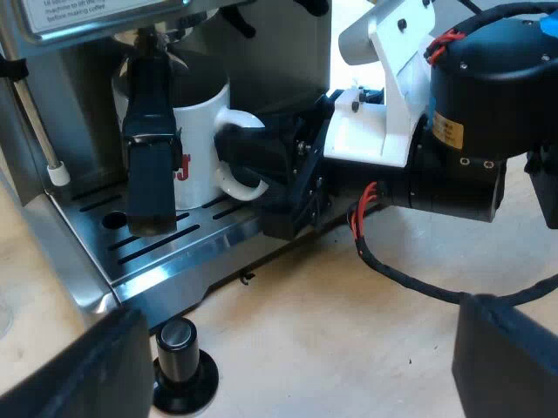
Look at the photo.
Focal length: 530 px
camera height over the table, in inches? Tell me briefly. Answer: The camera is 13.7 inches above the table.
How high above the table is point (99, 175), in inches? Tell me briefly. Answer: Measured up from the table, point (99, 175) is at 2.4 inches.
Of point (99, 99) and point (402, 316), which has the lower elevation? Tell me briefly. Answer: Of point (99, 99) and point (402, 316), point (402, 316) is lower.
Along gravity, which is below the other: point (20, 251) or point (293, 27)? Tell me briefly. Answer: The one that's lower is point (20, 251).
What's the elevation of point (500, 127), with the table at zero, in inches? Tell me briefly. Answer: Measured up from the table, point (500, 127) is at 8.0 inches.
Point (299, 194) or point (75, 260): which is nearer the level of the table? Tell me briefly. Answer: Of point (299, 194) and point (75, 260), point (75, 260) is lower.
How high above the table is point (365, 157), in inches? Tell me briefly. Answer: Relative to the table, the height of point (365, 157) is 6.3 inches.
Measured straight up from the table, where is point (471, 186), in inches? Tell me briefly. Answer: Measured up from the table, point (471, 186) is at 6.3 inches.
